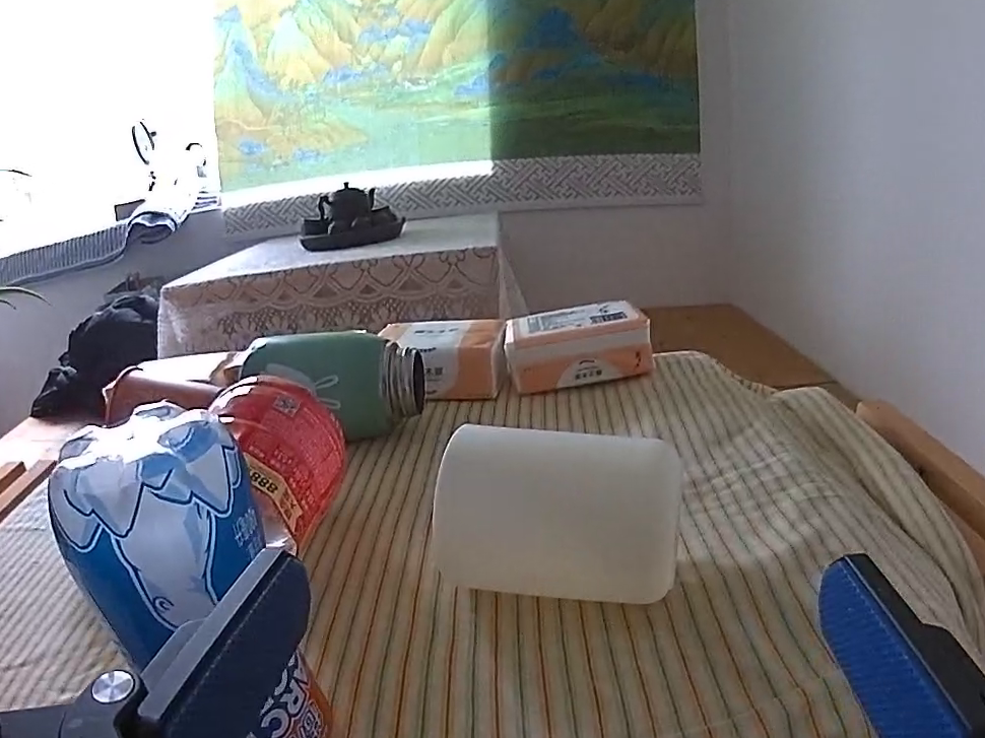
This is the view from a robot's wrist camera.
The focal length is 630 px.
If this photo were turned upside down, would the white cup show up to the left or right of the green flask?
left

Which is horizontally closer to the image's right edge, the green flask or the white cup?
the white cup

